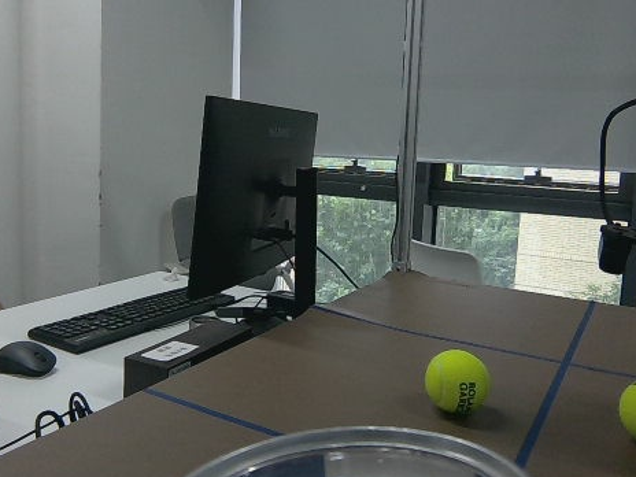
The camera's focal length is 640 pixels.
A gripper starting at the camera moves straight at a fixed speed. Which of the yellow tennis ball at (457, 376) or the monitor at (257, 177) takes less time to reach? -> the yellow tennis ball
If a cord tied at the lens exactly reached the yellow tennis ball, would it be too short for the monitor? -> yes
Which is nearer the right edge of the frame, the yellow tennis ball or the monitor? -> the yellow tennis ball
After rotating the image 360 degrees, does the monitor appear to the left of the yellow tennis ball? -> yes
